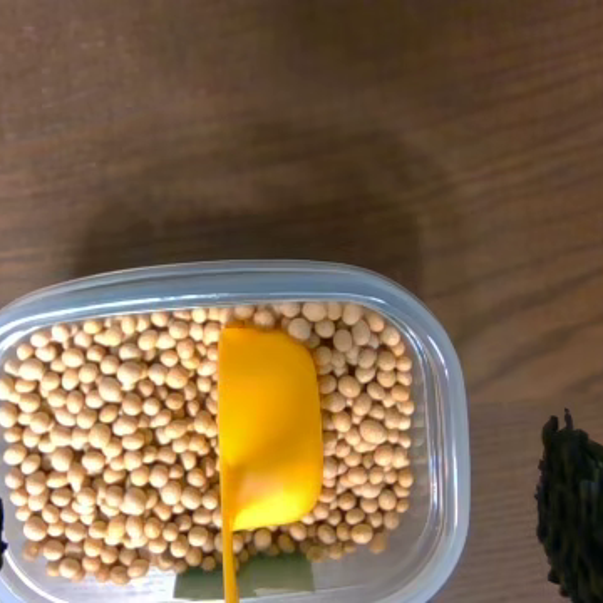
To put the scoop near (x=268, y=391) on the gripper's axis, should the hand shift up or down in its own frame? Down.
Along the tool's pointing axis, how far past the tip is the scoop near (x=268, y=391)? Approx. 6.8 cm.
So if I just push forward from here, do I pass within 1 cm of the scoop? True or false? False.
